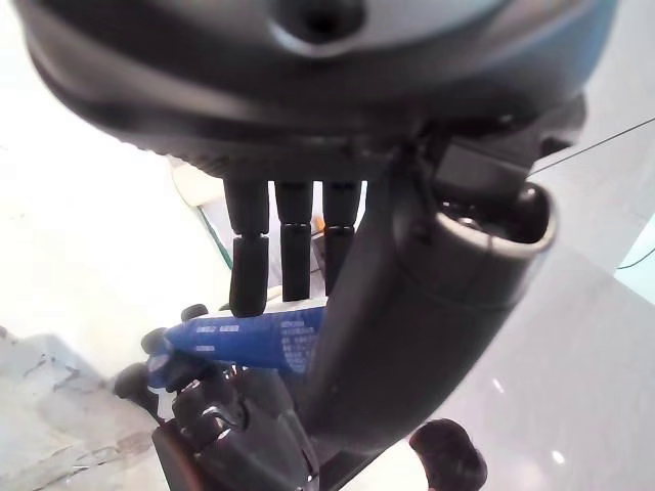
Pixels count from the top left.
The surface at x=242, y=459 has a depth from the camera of 19 centimetres.
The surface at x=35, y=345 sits 20 centimetres from the camera.
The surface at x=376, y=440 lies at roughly 8 centimetres from the camera.
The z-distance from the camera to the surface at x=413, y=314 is 6 centimetres.
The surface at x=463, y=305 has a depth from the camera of 6 centimetres.
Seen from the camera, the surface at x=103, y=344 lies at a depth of 25 centimetres.
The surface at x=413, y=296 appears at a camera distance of 6 centimetres.
